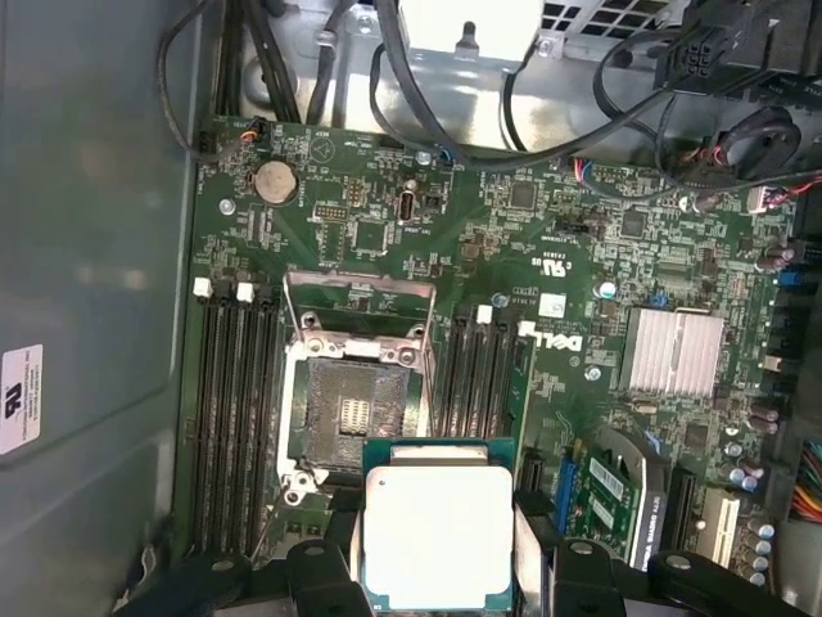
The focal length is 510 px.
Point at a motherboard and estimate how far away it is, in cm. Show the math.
Pixel: (515, 256)
Opposite edges: (185, 337), (765, 372)
Apparent span = √((765 - 185)² + (372 - 337)²) = 581 px
True span ≈ 30.7 cm
Distance = focal length · true span / apparent span = 510 · 30.7 / 581 = 26.9 cm
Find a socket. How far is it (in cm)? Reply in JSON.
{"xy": [346, 413], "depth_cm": 26.4}
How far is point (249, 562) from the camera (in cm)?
10.2
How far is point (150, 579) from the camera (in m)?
0.251
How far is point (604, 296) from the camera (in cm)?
25.7
